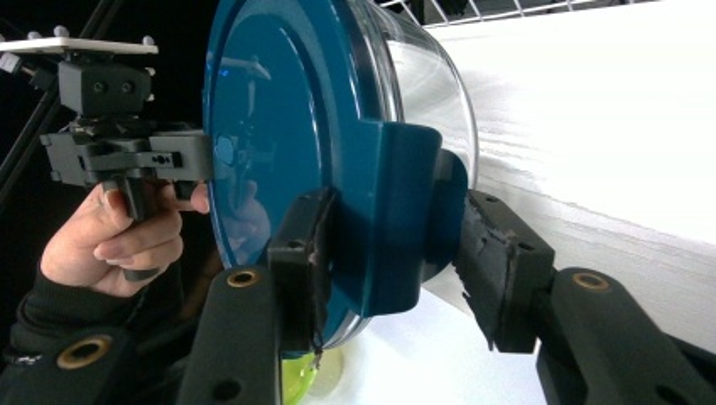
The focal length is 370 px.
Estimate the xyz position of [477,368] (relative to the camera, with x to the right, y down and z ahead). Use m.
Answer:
(0.109, 0.149, 0.329)

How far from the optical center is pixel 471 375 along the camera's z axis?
12.99 inches

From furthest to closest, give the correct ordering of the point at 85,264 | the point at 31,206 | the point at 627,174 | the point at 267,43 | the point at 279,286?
1. the point at 31,206
2. the point at 627,174
3. the point at 85,264
4. the point at 267,43
5. the point at 279,286

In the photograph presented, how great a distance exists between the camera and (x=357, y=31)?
0.314 feet

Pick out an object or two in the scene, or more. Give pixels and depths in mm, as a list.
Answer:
- lid (277, 127): 141 mm

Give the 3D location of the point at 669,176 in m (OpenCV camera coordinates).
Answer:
(0.242, -0.021, 0.280)

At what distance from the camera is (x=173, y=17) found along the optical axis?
983 millimetres

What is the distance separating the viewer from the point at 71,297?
27.4 cm

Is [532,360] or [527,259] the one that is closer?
[527,259]

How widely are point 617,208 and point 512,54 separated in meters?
0.235

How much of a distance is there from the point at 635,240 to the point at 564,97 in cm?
16.7

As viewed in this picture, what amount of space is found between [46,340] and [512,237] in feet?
1.181

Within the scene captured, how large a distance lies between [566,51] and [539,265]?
1.351 ft

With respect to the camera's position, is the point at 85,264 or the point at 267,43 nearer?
the point at 267,43

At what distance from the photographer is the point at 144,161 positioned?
0.196 meters

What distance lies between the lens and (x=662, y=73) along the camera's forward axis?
1.051ft

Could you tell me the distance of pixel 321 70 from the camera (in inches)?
4.10

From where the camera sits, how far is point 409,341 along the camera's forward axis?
38.5 centimetres
